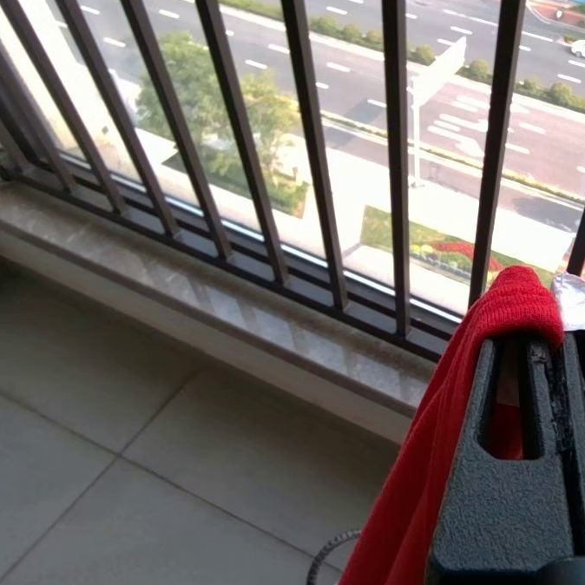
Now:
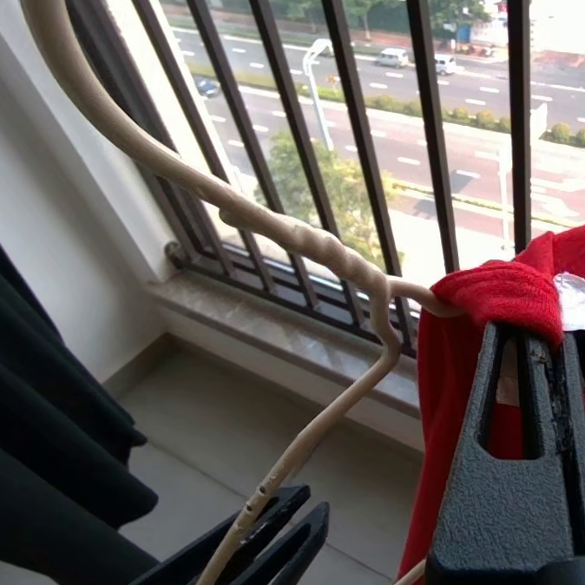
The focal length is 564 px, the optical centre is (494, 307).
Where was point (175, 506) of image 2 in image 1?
[5, 449]
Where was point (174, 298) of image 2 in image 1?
[1, 215]
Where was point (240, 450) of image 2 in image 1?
[88, 391]
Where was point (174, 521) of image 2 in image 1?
[1, 471]
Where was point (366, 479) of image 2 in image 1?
[236, 424]
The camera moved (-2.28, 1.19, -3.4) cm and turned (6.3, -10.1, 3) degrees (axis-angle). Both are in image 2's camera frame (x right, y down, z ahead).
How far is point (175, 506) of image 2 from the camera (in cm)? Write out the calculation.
Same point in image 1: (5, 449)
Lens distortion: too large to triangulate
Depth by eye: about 97.7 cm
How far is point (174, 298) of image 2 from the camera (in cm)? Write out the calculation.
Same point in image 1: (1, 215)
Lens distortion: too large to triangulate
Depth by eye: about 121.9 cm
